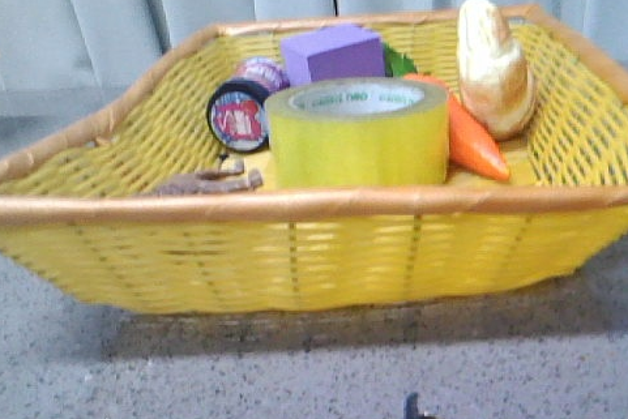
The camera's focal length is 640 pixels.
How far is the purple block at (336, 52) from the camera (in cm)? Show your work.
True size ≈ 7.4 cm
Opposite edges: (283, 58), (382, 48)
Size in the image = √((382 - 283)² + (58 - 48)²) = 100 px
Depth = focal length × true size / size in the image = 640 × 7.4 / 100 = 47.4 cm
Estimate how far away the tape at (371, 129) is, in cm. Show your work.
True size ≈ 10.3 cm
Opposite edges: (271, 133), (447, 129)
Size in the image = √((447 - 271)² + (133 - 129)²) = 176 px
Depth = focal length × true size / size in the image = 640 × 10.3 / 176 = 37.5 cm
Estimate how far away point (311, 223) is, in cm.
23.5
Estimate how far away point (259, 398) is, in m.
0.24
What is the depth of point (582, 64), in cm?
37.7
